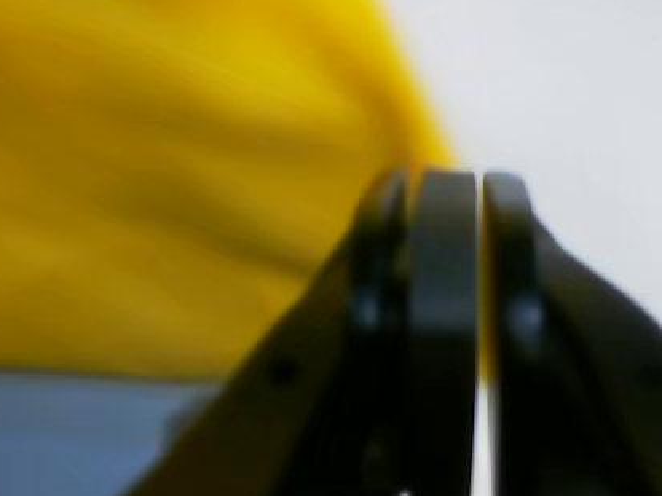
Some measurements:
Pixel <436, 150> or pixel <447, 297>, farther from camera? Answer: pixel <436, 150>
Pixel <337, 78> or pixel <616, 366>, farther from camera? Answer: pixel <337, 78>
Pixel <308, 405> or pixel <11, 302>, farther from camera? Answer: pixel <11, 302>
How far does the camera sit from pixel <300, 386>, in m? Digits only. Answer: 0.082
